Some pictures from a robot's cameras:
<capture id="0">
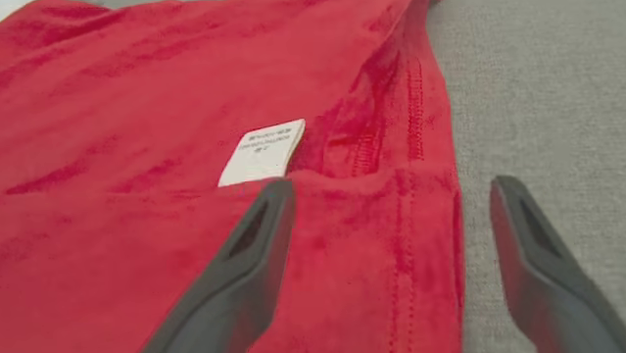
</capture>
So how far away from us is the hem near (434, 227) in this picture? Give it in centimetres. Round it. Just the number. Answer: 14
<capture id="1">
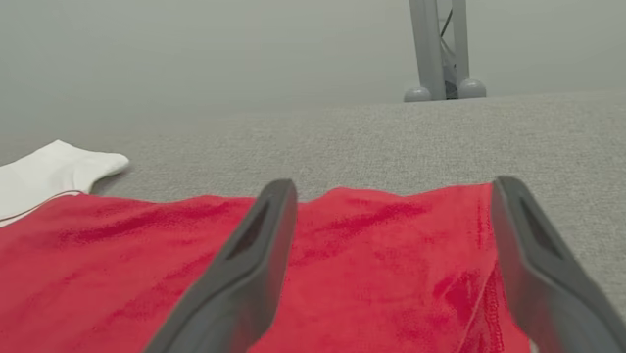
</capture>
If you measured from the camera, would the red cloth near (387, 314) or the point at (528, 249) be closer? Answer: point at (528, 249)
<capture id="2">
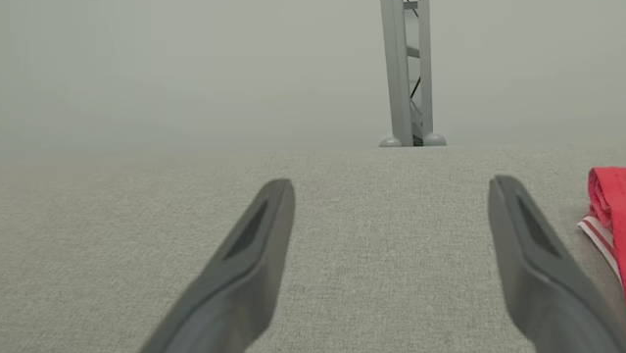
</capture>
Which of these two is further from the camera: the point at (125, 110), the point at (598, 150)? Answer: point at (125, 110)
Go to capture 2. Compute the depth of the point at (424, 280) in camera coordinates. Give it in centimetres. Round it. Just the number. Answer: 32
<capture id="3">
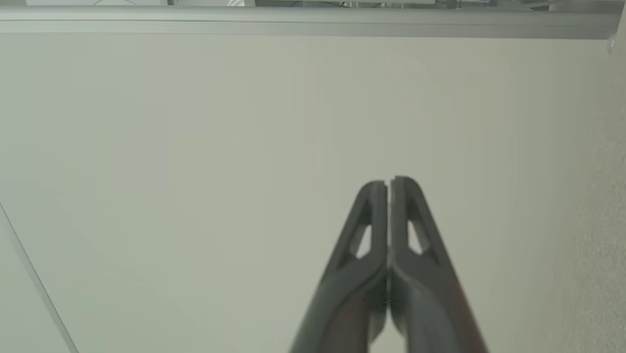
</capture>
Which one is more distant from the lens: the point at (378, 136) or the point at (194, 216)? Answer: point at (194, 216)
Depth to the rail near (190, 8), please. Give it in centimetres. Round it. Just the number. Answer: 67
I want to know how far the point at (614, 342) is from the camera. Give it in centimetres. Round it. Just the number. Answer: 32
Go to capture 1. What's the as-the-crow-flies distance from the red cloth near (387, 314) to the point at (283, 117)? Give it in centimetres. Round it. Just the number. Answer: 24
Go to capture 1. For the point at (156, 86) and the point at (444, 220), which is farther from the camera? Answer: point at (156, 86)
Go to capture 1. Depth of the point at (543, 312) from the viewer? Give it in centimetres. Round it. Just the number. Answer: 7
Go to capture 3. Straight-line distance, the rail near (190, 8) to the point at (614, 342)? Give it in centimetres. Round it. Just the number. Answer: 62
